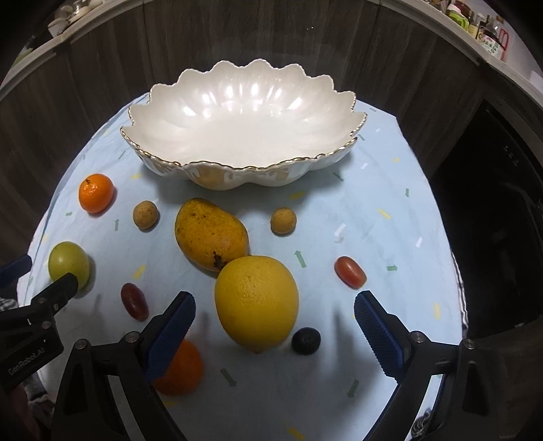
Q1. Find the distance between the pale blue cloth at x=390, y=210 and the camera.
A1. Its depth is about 20.4 centimetres.

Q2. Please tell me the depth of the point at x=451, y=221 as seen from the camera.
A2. 51.8 centimetres.

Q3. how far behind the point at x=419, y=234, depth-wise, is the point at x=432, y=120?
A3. 26.5 centimetres behind.

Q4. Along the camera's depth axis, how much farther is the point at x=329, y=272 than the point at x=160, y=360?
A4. By about 10.3 centimetres.

